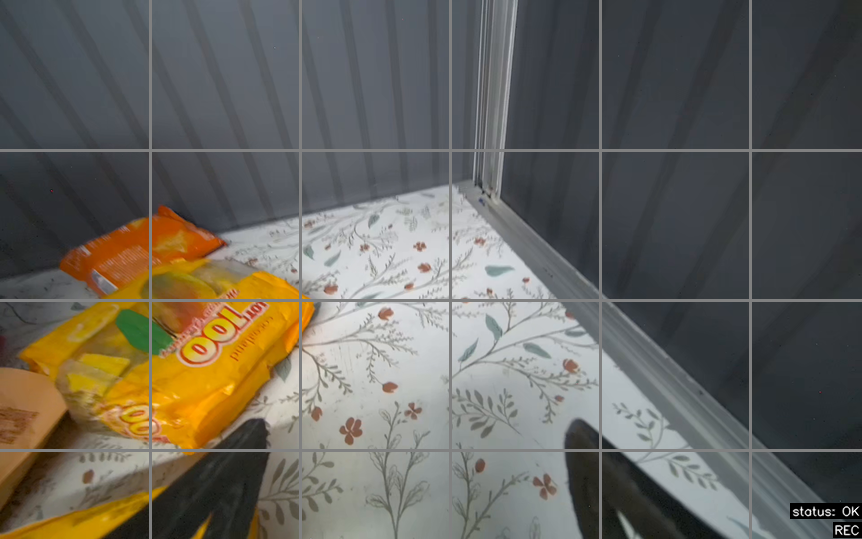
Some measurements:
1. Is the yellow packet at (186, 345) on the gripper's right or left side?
Left
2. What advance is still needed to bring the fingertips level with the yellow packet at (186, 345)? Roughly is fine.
~11 cm
